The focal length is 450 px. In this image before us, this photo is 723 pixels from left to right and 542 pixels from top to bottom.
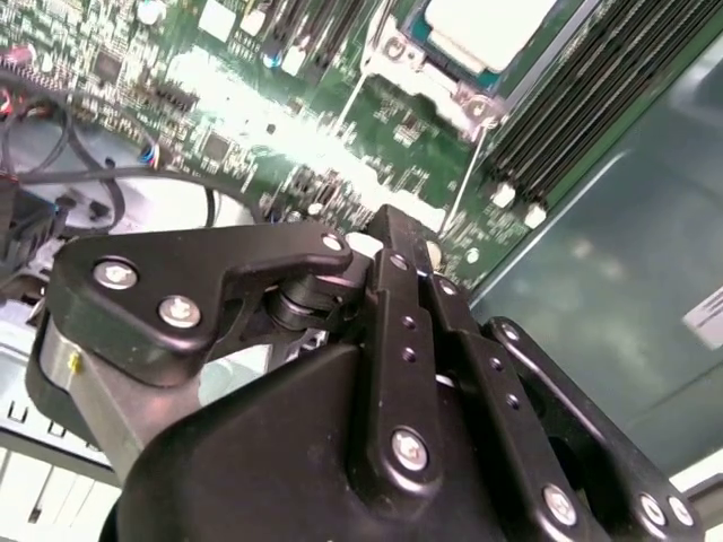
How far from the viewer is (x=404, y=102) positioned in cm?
21.3

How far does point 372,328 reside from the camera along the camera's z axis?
9.4cm

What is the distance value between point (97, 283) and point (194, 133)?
0.174 meters

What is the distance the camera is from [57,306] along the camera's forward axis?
0.231 feet

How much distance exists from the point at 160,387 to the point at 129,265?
0.072 ft

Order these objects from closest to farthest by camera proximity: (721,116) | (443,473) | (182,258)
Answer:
(443,473) → (182,258) → (721,116)

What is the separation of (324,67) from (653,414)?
27.4cm

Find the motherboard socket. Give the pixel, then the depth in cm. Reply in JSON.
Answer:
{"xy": [447, 94], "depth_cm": 20.5}

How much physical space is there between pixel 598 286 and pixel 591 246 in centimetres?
2.4

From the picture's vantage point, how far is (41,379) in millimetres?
80

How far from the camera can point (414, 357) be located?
8.8 cm

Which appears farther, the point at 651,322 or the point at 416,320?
the point at 651,322

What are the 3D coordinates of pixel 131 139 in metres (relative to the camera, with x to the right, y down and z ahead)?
(-0.116, -0.065, 0.226)

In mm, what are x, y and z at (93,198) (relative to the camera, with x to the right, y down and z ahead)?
(-157, -41, 261)

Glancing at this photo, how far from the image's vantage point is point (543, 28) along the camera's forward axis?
0.191 m

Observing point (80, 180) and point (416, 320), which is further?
point (80, 180)

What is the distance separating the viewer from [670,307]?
22.0 cm

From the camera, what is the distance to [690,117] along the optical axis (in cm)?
18.8
